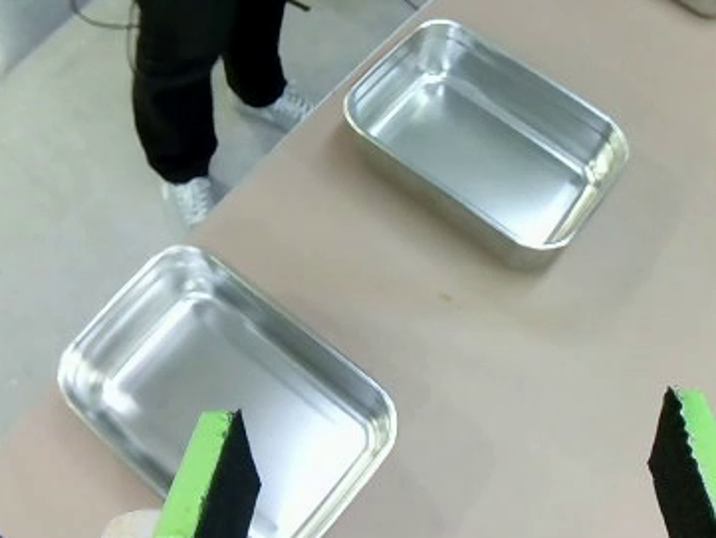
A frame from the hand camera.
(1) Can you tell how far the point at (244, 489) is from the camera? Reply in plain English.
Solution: Along the camera's viewing axis, the point at (244, 489) is 134 millimetres out.
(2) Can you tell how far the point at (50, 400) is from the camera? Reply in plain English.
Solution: Along the camera's viewing axis, the point at (50, 400) is 450 millimetres out.
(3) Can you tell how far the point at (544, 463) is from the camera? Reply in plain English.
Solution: Along the camera's viewing axis, the point at (544, 463) is 448 millimetres out.
